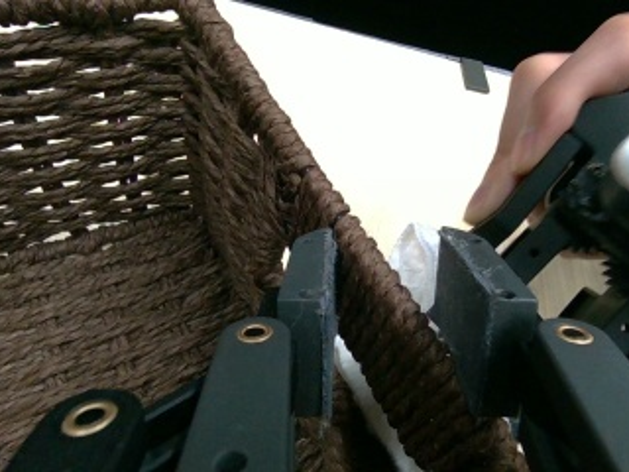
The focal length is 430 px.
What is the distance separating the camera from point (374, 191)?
27.4 cm

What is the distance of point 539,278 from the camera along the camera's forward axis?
25.6cm

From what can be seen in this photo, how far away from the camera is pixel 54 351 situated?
0.637ft

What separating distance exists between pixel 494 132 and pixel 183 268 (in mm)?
254

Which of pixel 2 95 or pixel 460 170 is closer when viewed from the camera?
pixel 2 95

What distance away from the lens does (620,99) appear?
0.11 m

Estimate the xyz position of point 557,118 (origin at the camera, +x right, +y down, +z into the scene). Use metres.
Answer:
(0.068, -0.033, 0.114)

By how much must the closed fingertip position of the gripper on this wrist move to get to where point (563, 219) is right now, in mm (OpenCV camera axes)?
(54, -13, 7)

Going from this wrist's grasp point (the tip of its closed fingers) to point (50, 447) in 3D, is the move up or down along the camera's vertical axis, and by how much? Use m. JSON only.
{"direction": "down", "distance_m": 0.017}

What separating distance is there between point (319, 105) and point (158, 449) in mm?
283

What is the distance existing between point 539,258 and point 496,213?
0.02 metres

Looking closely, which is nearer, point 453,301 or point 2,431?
point 453,301

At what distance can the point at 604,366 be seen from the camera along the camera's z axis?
0.06 metres

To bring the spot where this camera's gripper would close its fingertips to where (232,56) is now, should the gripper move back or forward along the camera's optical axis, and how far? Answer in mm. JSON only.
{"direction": "forward", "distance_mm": 32}

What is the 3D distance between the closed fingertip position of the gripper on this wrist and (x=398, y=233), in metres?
0.15

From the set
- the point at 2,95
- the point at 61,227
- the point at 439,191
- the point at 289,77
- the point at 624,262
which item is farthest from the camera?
the point at 289,77

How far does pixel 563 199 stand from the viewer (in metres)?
0.12

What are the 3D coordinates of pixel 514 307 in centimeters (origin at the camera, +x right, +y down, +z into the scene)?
(3.4, 1.2, 6.9)

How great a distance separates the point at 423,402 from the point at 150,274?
168 mm

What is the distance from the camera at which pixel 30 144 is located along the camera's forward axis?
0.594ft

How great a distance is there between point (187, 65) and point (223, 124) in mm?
34

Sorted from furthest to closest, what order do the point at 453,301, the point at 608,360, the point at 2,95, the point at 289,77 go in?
the point at 289,77 → the point at 2,95 → the point at 453,301 → the point at 608,360

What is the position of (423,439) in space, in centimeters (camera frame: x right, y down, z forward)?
(2.5, 4.6, 9.4)

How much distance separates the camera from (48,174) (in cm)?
19.3

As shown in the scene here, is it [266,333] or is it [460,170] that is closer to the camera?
[266,333]

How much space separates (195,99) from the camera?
0.18 metres
